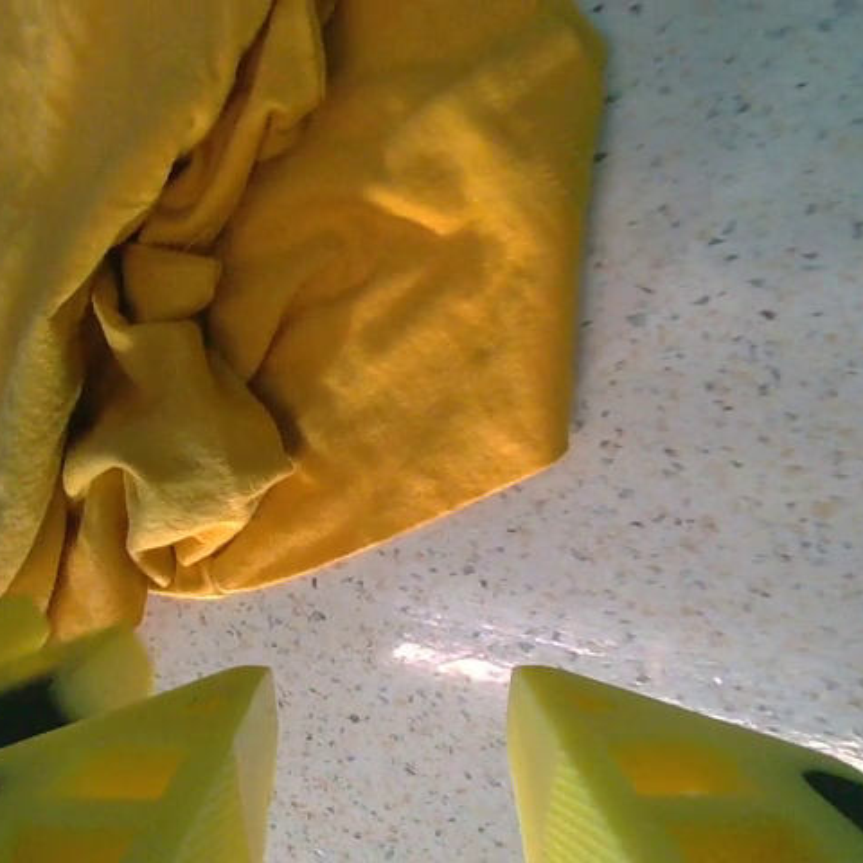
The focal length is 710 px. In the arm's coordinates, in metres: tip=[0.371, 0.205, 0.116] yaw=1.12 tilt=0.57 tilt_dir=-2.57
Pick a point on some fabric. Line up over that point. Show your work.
Fabric: at (247, 250)
Spot straight below the gripper: (580, 508)
Offset right in the image ≈ -0.097 m
Offset up in the image ≈ 0.070 m
Image right, in the arm's axes = (cos(yaw), sin(yaw)) = (cos(1.12), sin(1.12)) = (0.436, 0.900)
Image up, in the arm's axes = (-sin(yaw), cos(yaw)) = (-0.900, 0.436)
Move = offset right × image right + offset up × image up = -0.097 × (0.436, 0.900) + 0.070 × (-0.900, 0.436) = (-0.105, -0.057) m
New position = tip + move = (0.371, 0.205) + (-0.105, -0.057) = (0.266, 0.148) m
Distance to move = √((-0.105)² + (-0.057)²) = 0.119 m
Lined up to begin with (within 0.02 m)? 0.119 ≥ 0.02, so no
